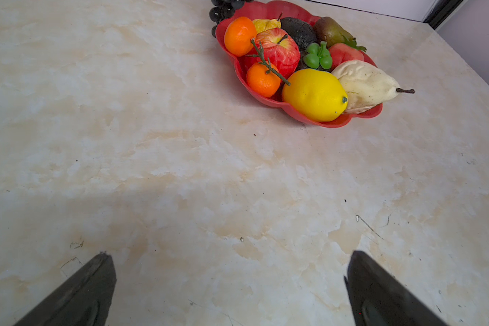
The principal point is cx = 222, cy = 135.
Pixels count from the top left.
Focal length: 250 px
### Relative to the camera, where is the yellow lemon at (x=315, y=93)? Axes are x forward, y left, z up; units are centimetres.
(28.1, -10.1, 3.9)

